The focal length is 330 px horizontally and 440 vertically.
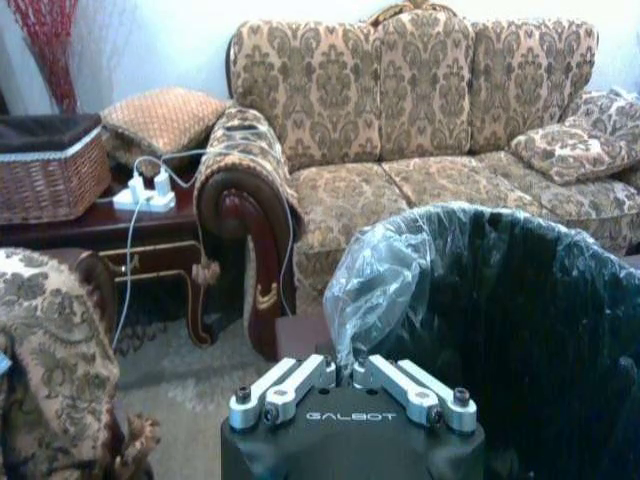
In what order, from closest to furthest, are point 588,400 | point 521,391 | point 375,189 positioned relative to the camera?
point 588,400 → point 521,391 → point 375,189

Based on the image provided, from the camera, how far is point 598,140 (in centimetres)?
157.0

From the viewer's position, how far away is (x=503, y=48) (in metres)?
1.729

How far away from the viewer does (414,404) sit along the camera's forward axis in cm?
11.6

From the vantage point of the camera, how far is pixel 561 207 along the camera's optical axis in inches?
54.24

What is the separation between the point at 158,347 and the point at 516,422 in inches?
58.17

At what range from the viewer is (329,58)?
1.584 m

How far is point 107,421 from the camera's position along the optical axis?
62.5 cm

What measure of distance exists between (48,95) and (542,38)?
2493mm

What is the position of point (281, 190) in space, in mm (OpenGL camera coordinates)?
(-151, 137, -1150)

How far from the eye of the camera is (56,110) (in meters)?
1.512

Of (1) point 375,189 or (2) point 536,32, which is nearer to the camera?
(1) point 375,189

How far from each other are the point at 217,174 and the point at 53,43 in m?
1.045

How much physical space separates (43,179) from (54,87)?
2.118ft

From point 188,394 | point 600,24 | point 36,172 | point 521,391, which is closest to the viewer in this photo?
point 521,391

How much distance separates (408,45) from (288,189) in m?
0.906

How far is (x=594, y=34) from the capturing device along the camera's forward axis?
179.2 cm

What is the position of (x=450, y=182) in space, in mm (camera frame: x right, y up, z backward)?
(580, 205, -1488)

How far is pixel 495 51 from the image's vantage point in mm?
1731

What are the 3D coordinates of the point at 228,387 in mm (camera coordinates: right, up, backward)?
(-380, -434, -1285)

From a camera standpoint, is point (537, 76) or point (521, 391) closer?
point (521, 391)

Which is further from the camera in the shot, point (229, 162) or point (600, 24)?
point (600, 24)

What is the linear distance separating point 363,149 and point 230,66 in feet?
2.424
